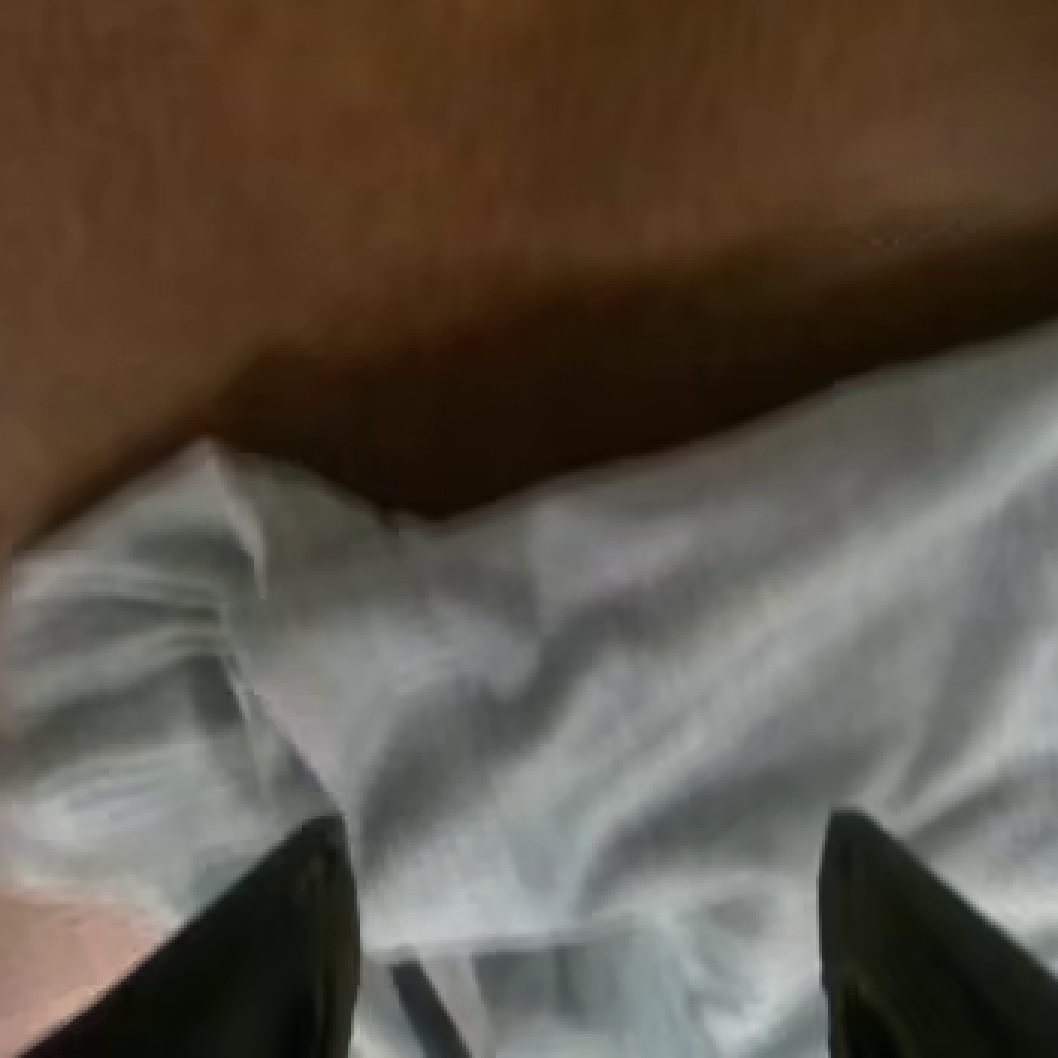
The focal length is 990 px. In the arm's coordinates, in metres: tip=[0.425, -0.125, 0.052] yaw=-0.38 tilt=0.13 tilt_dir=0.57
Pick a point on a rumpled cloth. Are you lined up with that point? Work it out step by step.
Rumpled cloth: pixel (986, 578)
Going straight down, the gripper lands at: (565, 630)
Offset right in the image ≈ 0.065 m
Offset up in the image ≈ 0.003 m
Image right, in the arm's axes = (cos(yaw), sin(yaw)) = (cos(-0.38), sin(-0.38)) = (0.929, -0.371)
Image up, in the arm's axes = (-sin(yaw), cos(yaw)) = (0.371, 0.929)
Move = offset right · image right + offset up · image up = 0.065 · (0.929, -0.371) + 0.003 · (0.371, 0.929) = (0.061, -0.021) m
Goal = tip + move = (0.425, -0.125) + (0.061, -0.021) = (0.486, -0.146) m
Distance to move = √(0.061² + (-0.021)²) = 0.065 m
Lined up (within 0.02 m)? 0.065 ≥ 0.02, so no
